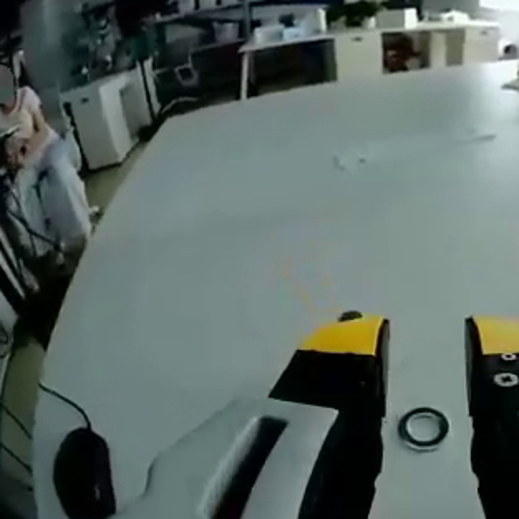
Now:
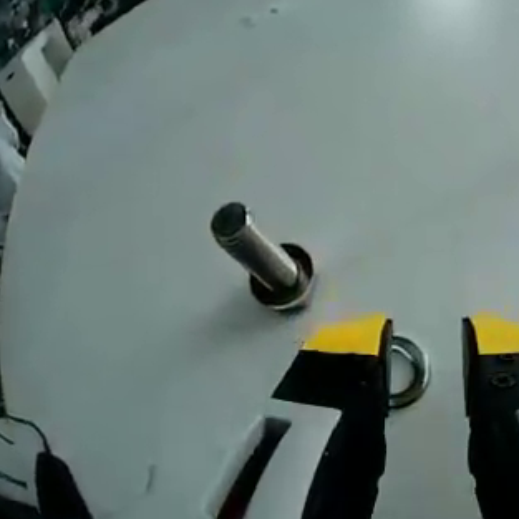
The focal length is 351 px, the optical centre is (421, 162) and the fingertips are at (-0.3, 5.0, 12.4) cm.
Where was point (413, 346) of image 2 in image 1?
[440, 415]
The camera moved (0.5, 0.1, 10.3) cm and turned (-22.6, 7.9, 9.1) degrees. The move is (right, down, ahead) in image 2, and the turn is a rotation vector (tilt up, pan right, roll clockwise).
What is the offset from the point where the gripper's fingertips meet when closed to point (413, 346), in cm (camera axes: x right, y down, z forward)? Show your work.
Match in image 1: (440, 415)
Lens distortion: too large to triangulate
Depth by eye ≈ 14.4 cm
Right of the camera ≈ -0.3 cm
Down from the camera ≈ 8.4 cm
From the fingertips = (right, down, depth) - fingertips = (-0.3, 8.4, 14.4) - (-0.3, 5.0, 12.4) = (0.0, 3.4, 2.0) cm
Between the fingers? no
